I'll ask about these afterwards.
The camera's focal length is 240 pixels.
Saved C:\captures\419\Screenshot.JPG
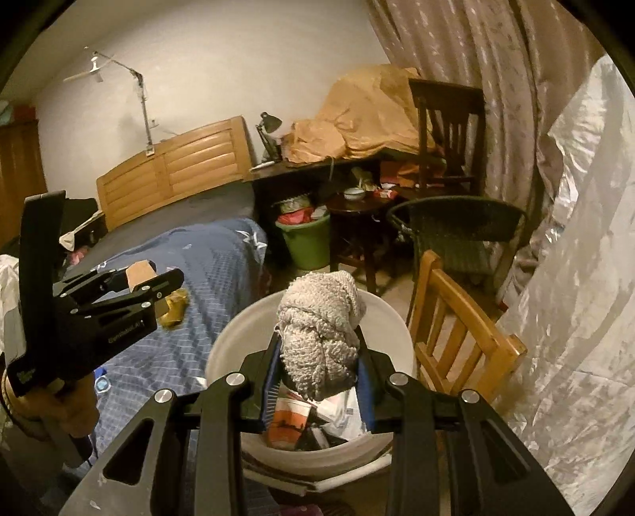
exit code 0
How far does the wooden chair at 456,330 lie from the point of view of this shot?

33.8 cm

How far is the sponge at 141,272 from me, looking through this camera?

17.8 cm

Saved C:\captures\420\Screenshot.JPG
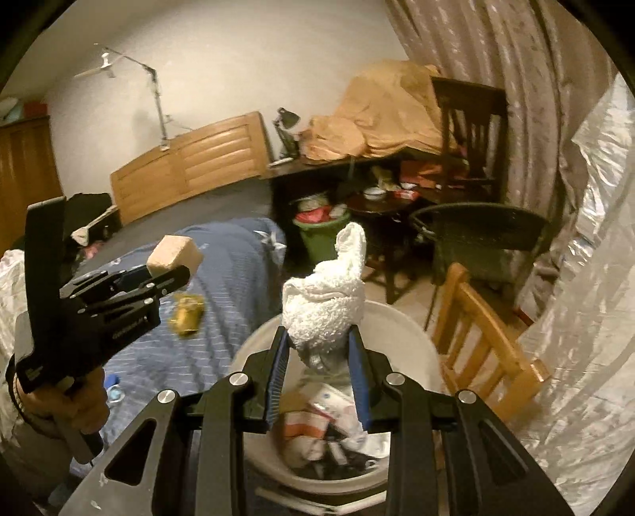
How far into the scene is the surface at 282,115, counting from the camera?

135.5 cm

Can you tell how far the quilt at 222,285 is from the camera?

49.5 cm

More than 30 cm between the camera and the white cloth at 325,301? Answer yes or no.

no

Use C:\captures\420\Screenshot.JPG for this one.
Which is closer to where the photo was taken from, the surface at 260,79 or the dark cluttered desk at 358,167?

the dark cluttered desk at 358,167

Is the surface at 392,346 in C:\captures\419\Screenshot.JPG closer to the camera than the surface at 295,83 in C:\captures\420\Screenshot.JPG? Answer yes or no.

yes

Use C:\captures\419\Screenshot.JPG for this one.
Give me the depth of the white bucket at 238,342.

32.5 cm

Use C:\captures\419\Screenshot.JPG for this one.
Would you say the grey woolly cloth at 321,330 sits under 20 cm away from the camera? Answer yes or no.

yes

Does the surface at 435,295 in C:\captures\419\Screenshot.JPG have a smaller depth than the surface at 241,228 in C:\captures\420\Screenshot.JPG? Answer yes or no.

yes

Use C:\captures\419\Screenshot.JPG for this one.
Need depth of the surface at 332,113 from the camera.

143.3 cm

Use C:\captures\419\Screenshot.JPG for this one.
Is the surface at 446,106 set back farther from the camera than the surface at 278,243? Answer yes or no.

no

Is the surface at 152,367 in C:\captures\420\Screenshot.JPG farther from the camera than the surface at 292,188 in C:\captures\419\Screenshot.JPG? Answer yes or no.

no

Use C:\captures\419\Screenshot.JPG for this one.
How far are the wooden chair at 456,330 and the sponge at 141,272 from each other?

42.4 cm

